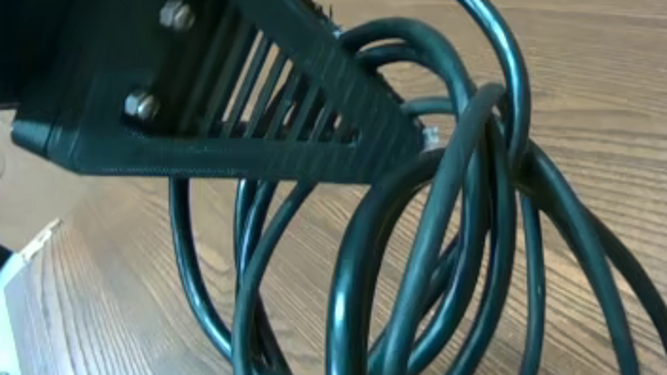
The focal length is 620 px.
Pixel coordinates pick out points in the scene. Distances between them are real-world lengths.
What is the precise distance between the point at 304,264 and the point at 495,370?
22.3 centimetres

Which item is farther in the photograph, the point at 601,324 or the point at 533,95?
the point at 533,95

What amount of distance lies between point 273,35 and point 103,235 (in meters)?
0.780

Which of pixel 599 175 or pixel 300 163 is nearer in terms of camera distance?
pixel 300 163

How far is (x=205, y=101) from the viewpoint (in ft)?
0.459

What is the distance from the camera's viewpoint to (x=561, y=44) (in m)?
0.527

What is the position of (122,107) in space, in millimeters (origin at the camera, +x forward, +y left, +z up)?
(134, 44, 17)

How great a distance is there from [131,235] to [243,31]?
709mm

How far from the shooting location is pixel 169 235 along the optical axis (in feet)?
2.419

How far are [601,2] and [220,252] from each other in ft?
1.434

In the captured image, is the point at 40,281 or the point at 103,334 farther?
the point at 40,281

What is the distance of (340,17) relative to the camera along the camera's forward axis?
831mm

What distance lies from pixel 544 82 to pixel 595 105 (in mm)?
62

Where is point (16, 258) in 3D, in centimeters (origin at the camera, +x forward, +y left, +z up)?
(99.9, 49.6, -11.2)

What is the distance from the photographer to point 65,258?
2.887 feet

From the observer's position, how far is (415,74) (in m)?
0.637

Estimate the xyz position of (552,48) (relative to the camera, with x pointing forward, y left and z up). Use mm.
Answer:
(532, -193, 123)

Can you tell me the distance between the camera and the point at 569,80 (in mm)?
494

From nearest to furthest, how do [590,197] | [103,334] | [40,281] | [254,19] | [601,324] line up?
[254,19] < [601,324] < [590,197] < [103,334] < [40,281]

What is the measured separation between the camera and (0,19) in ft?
0.390

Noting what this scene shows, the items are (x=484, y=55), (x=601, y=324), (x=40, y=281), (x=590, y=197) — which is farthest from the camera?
(x=40, y=281)

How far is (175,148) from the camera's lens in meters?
0.139

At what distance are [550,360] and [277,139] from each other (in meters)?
0.282
